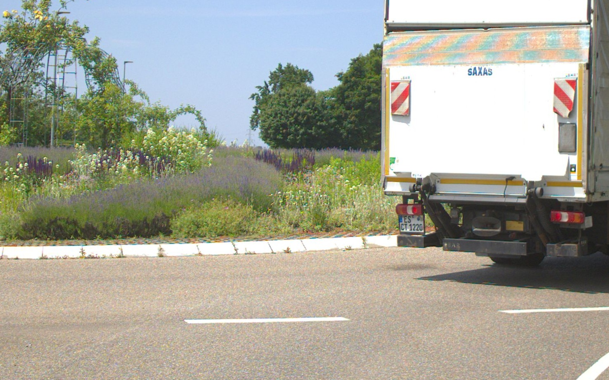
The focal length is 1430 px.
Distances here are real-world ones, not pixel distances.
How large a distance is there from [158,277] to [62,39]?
42.9ft

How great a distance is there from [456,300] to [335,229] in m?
6.65

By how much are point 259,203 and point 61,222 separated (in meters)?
3.26

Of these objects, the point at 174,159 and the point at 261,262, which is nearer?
the point at 261,262

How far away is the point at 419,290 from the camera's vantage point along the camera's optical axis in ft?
51.4

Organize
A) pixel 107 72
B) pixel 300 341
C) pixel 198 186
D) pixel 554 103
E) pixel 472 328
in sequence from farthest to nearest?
pixel 107 72, pixel 198 186, pixel 554 103, pixel 472 328, pixel 300 341

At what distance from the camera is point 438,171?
15685 millimetres

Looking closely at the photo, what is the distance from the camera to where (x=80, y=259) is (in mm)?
18548

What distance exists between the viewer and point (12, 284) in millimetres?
15762

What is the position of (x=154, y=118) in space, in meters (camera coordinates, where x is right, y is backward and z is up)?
(-2.94, -28.03, 1.39)

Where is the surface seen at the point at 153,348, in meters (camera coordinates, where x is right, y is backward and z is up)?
(-1.15, -10.92, -1.20)

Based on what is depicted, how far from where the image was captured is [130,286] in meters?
15.6

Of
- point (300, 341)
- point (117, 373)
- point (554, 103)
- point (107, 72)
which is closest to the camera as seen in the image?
point (117, 373)

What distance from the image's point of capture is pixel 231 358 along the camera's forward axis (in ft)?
34.5

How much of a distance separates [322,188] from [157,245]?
5023 millimetres

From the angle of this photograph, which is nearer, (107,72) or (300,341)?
(300,341)

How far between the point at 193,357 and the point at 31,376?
138 centimetres

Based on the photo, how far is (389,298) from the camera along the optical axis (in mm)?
14913

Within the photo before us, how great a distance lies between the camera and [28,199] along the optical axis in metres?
21.5

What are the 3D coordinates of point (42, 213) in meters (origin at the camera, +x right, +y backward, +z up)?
(-3.61, -19.71, -0.33)

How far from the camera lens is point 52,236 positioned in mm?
19776

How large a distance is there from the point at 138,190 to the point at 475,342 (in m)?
10.0

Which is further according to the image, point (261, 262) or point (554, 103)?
point (261, 262)
